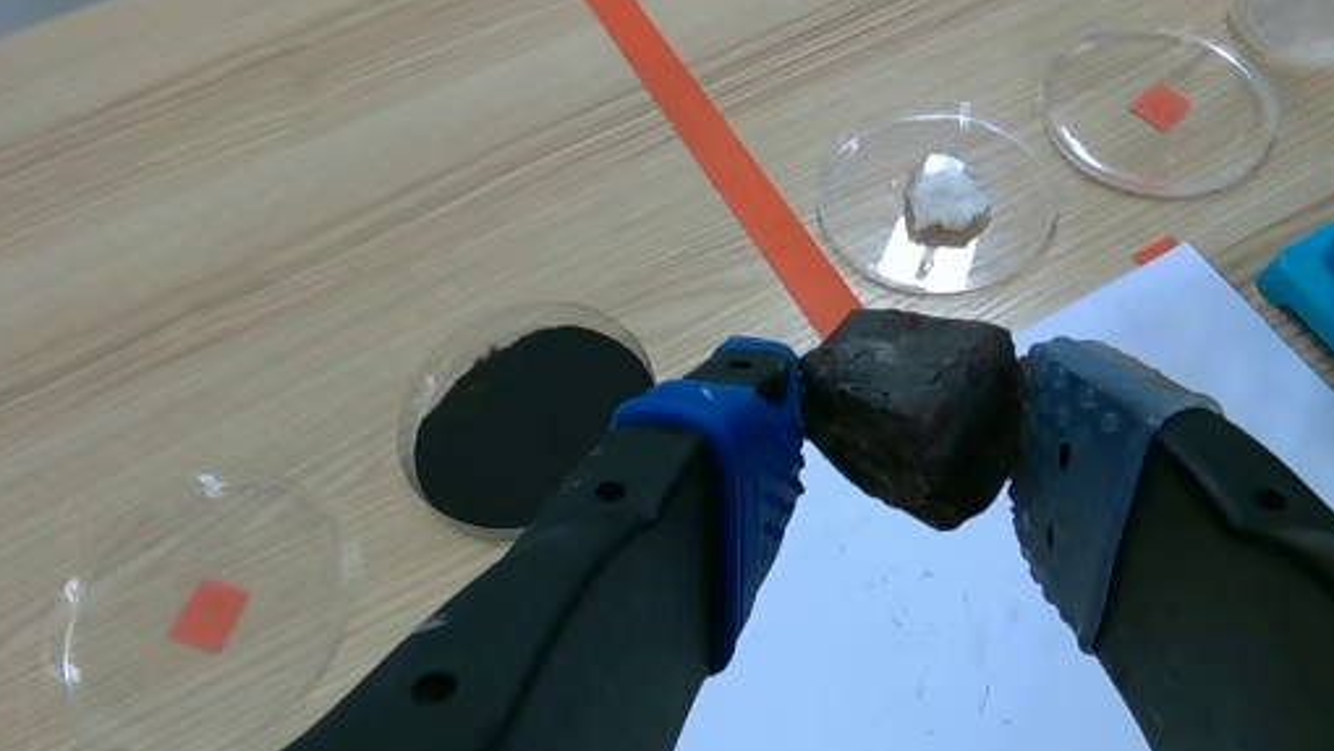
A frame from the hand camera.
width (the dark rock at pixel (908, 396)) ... 31 millimeters
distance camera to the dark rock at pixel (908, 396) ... 138 millimeters
